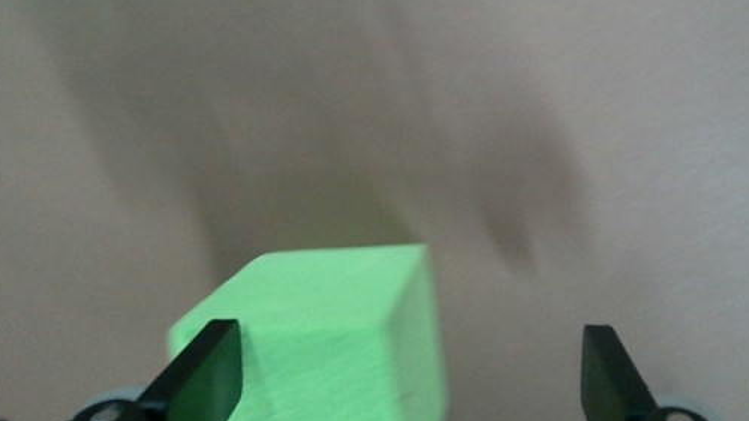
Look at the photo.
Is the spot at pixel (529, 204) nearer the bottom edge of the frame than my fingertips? No.
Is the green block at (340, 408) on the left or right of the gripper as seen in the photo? Going by the photo, left.
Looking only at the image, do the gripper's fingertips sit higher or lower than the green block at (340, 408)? In the image, the gripper's fingertips appear higher than the green block at (340, 408).
